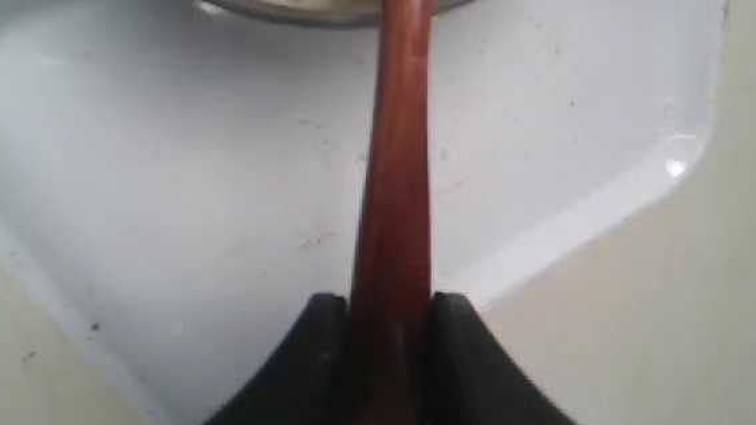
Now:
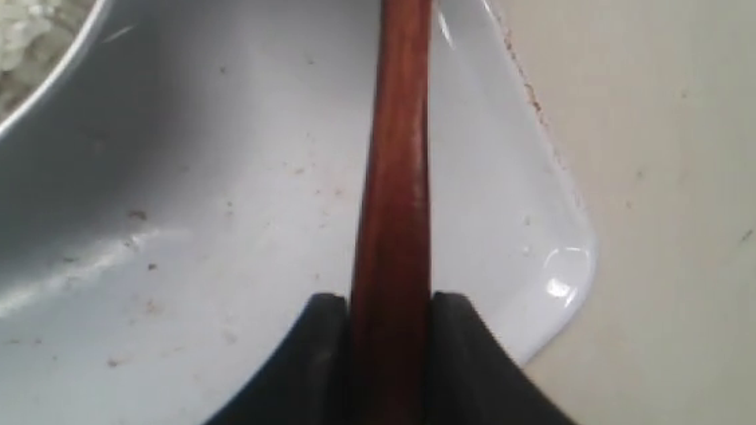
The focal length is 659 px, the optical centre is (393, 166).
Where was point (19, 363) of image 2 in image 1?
[300, 140]
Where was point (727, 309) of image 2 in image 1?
[752, 206]
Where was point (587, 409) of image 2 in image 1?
[635, 263]
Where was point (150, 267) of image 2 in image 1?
hidden
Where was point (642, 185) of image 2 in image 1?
[750, 94]
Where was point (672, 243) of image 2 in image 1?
[745, 146]
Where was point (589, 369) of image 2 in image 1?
[650, 233]
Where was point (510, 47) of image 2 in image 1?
out of view
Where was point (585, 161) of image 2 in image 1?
[724, 63]
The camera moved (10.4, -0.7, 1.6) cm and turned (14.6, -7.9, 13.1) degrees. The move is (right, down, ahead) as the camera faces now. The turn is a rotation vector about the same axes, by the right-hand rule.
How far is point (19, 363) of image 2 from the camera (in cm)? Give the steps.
In image 1: (300, 140)
Lens distortion: small
Without the rotation = (300, 140) rotated by (-14.6, 7.9, -13.1) degrees = (406, 320)
Disparity in x = 406 - 19 = 387 px
Pixels from centre = 406 - 393 = 13 px
Depth = (focal length × move right - pixels from centre × move ahead) / disparity = (659 × 10.4 - 13 × 1.6) / 387 = (6853.6 - 20.8) / 387 = 6832.8 / 387 = 17.7 cm
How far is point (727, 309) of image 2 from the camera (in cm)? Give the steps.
In image 1: (752, 206)
Lens distortion: small
Without the rotation = (752, 206) rotated by (-14.6, 7.9, -13.1) degrees = (916, 285)
Disparity in x = 916 - 727 = 189 px
Pixels from centre = 916 - 393 = 523 px
Depth = (focal length × move right - pixels from centre × move ahead) / disparity = (659 × 10.4 - 523 × 1.6) / 189 = (6853.6 - 836.8) / 189 = 6016.8 / 189 = 31.8 cm
